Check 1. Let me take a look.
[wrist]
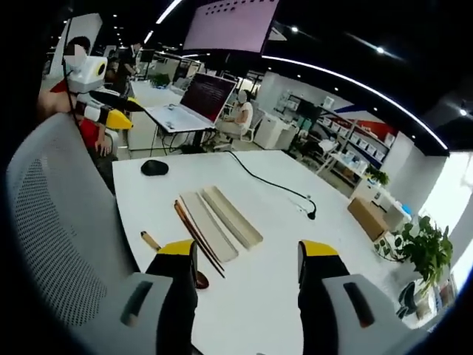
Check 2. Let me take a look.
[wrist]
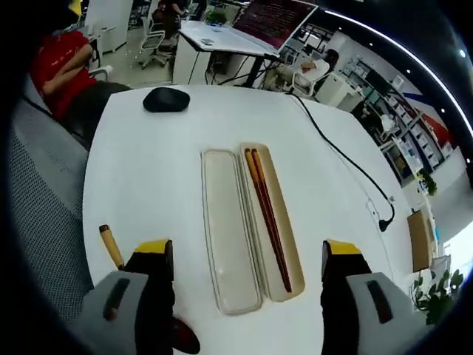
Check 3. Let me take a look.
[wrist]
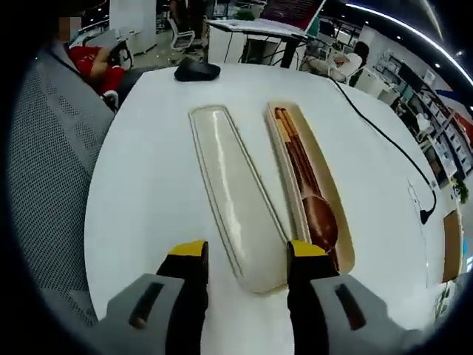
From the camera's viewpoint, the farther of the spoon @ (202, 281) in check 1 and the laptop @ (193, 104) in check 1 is the laptop.
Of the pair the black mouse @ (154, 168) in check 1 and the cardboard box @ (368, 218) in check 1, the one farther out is the cardboard box.
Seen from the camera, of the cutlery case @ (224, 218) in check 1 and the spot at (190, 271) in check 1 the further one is the cutlery case @ (224, 218) in check 1.
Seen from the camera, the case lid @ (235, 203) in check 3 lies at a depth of 147 mm.
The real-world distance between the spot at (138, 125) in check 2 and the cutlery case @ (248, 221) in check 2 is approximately 252 mm.
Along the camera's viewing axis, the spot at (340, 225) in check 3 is 130 mm out.
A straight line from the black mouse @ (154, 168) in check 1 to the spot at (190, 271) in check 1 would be 472 mm long.
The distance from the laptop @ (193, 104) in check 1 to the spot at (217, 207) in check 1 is 642 mm.
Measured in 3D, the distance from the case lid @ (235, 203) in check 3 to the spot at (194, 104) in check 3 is 172 mm.
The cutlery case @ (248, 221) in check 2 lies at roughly 203 mm from the camera.
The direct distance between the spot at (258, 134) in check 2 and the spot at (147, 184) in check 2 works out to 228 mm.
